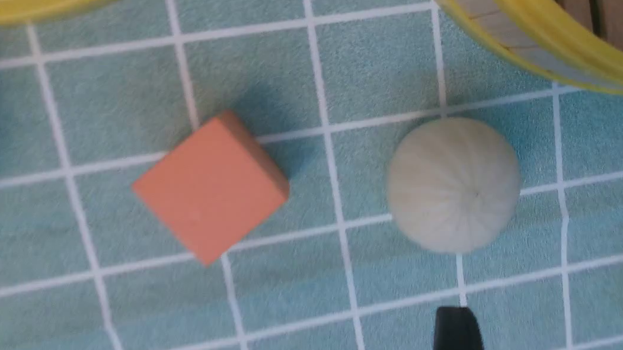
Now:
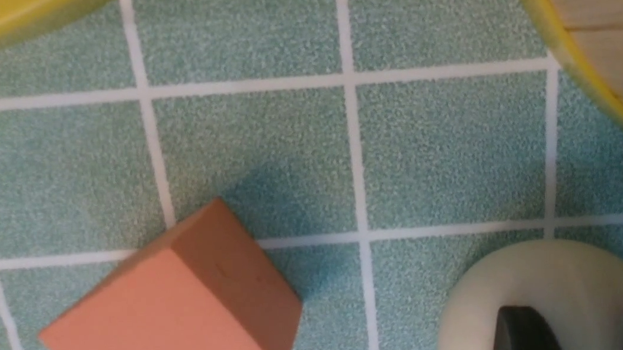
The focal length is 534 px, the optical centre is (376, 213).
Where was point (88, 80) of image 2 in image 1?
[138, 32]
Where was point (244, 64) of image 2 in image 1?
[242, 16]
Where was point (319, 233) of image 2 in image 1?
[297, 129]
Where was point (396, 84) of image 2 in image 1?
[340, 23]
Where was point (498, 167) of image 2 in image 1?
[408, 75]
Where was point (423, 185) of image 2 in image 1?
[362, 90]
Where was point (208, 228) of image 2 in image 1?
[232, 118]
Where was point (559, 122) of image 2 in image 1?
[442, 42]
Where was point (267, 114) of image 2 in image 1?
[258, 48]
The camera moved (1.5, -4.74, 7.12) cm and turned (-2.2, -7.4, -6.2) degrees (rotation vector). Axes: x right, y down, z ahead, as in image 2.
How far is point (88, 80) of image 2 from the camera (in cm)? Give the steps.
Match in image 1: (138, 32)
Lens distortion: small
Corrected for the turn = (138, 32) rotated by (2.2, 7.4, 6.2) degrees = (235, -3)
Shift in x = 235 - 88 = 147 px
Pixels from centre = 235 - 376 = -141 px
Depth = (focal length × move right - pixels from centre × move ahead) / shift = (534 × 1.5 - (-141) × 7.12) / 147 = (801 - (-1003.92)) / 147 = 1804.92 / 147 = 12.3 cm
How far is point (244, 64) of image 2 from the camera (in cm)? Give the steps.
Match in image 1: (242, 16)
Lens distortion: small
Corrected for the turn = (242, 16) rotated by (2.2, 7.4, 6.2) degrees = (335, -13)
Shift in x = 335 - 244 = 91 px
Pixels from centre = 335 - 376 = -41 px
Depth = (focal length × move right - pixels from centre × move ahead) / shift = (534 × 1.5 - (-41) × 7.12) / 91 = (801 - (-291.92)) / 91 = 1092.92 / 91 = 12.0 cm
